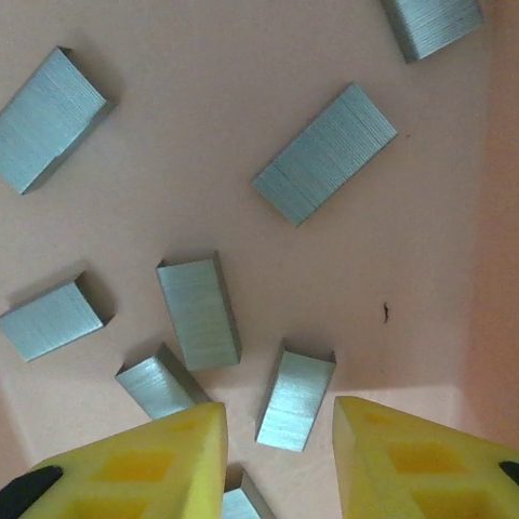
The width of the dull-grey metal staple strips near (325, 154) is 1.2 cm.
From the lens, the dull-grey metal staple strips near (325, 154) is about 7.7 cm away.
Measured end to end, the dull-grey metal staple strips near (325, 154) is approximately 2.5 cm.
